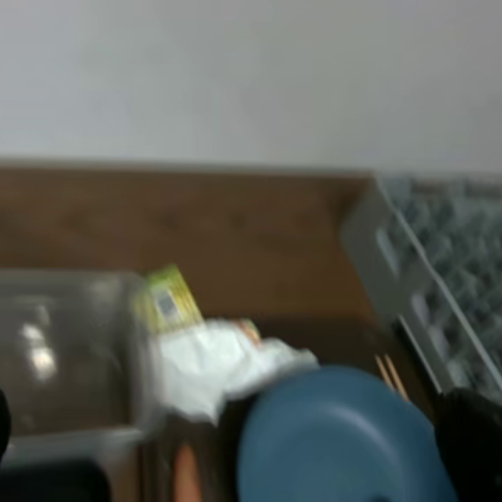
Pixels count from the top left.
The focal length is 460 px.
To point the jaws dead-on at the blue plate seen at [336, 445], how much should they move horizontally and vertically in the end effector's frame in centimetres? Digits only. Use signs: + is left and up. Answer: (-10.4, -27.9)
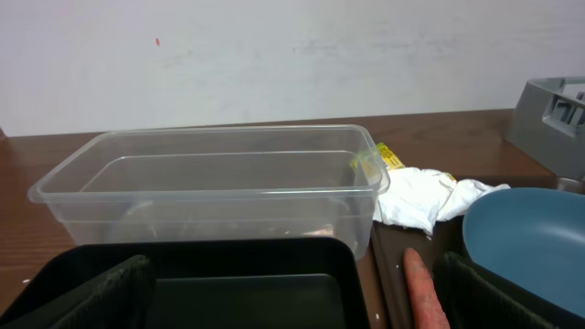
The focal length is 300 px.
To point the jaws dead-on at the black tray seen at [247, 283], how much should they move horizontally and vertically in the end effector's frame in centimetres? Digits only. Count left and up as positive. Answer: (4.4, -15.1)
